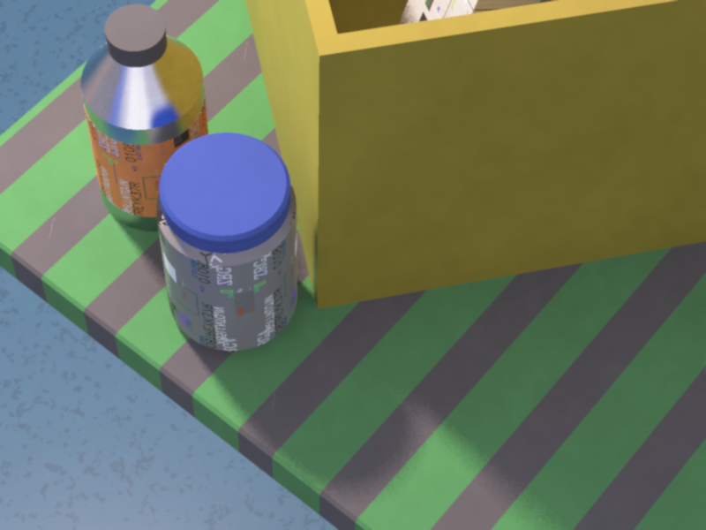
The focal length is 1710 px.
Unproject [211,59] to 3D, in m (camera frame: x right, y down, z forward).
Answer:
(-0.084, -0.122, 1.013)

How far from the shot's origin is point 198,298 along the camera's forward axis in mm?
864

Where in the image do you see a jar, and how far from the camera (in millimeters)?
(229, 240), 817 millimeters

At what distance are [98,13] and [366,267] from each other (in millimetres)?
1159

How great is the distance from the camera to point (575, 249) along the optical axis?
93.1 cm

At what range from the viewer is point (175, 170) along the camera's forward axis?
836 millimetres

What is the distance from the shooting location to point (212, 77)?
1.007 metres

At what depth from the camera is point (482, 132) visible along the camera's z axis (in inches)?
32.09

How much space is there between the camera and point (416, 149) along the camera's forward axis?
81.6 cm

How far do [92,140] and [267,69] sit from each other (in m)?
0.120

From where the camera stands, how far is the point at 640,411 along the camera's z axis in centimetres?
89.9

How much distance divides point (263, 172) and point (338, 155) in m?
0.048

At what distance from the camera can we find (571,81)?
2.609 ft

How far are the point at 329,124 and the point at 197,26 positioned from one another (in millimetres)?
268

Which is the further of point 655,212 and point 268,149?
point 655,212

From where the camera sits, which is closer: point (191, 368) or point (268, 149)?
point (268, 149)

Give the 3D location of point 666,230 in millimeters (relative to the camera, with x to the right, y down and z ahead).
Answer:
(172, -19, 934)
